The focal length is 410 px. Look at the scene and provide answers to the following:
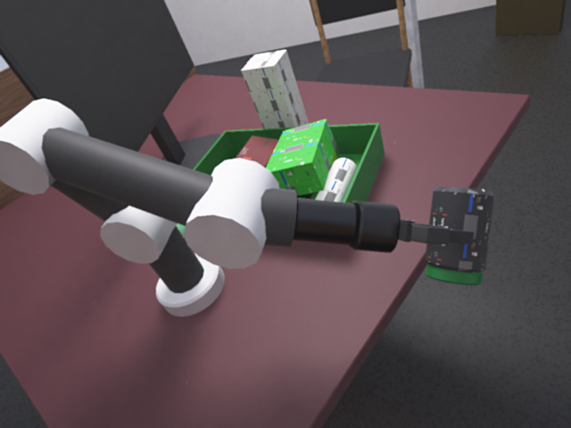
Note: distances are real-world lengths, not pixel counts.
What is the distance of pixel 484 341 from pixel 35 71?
137.0cm

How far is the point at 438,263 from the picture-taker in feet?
1.650

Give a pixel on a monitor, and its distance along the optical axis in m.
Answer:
(104, 67), 0.835 m

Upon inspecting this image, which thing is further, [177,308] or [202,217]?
[177,308]

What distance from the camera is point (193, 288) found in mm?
698

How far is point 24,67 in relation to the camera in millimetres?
651

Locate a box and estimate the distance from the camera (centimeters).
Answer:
[303, 158], 71.9 centimeters

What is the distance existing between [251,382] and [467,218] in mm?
360

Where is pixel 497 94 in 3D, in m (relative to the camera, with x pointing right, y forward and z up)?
(0.461, 0.900, 0.259)

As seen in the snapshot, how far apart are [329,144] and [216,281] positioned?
1.111ft

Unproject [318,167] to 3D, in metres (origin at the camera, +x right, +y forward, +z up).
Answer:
(0.059, 0.725, 0.082)

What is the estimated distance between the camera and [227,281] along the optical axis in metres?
0.735

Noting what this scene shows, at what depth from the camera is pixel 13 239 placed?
1.084 m

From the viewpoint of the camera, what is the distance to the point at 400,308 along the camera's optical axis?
148.1cm

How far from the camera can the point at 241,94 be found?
1.330 meters

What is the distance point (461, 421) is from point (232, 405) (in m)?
0.889

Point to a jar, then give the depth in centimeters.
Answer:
(462, 218), 48.8 centimeters

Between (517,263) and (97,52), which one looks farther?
(517,263)

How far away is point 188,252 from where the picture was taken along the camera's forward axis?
0.677 meters

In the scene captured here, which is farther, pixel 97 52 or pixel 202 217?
pixel 97 52
